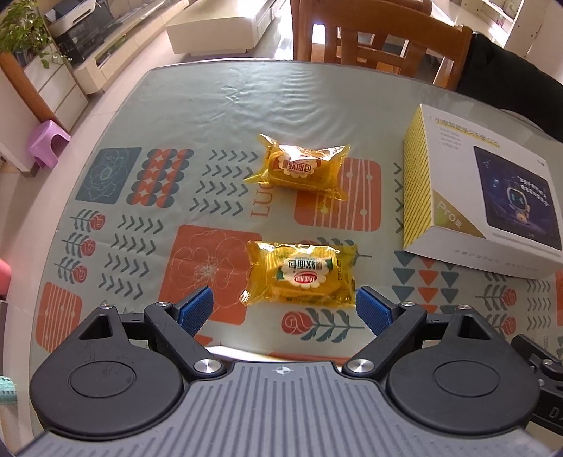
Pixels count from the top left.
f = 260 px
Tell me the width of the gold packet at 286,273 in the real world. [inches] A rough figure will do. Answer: 2 inches or so.
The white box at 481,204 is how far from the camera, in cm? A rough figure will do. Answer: 22 centimetres.
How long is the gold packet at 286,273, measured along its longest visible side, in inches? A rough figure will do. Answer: Probably 4 inches.
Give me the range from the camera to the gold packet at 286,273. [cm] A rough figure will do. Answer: 23 centimetres.
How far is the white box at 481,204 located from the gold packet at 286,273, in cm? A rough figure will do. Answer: ~22 centimetres
